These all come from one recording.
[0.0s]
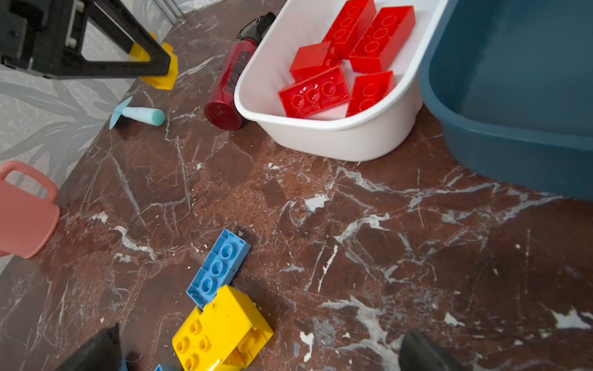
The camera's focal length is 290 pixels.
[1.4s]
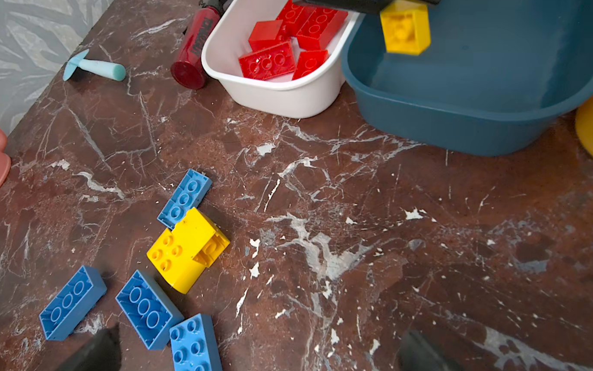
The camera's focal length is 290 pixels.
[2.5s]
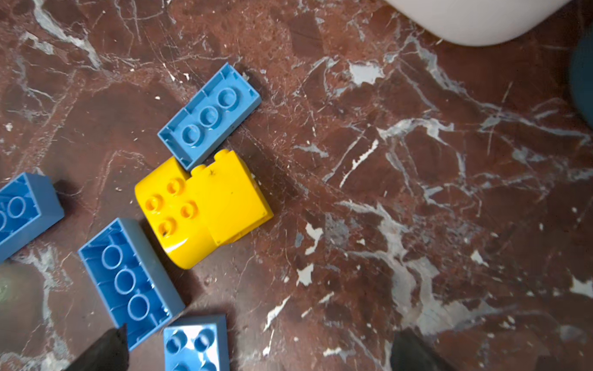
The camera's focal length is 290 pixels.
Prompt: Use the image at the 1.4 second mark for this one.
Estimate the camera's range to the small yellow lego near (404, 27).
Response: 0.252 m

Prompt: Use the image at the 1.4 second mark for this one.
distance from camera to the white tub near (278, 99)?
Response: 0.287 m

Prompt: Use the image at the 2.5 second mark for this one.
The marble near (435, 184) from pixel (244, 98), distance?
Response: 0.124 m

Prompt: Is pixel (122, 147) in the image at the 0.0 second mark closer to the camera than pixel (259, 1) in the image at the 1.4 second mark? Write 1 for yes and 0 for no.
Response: 0

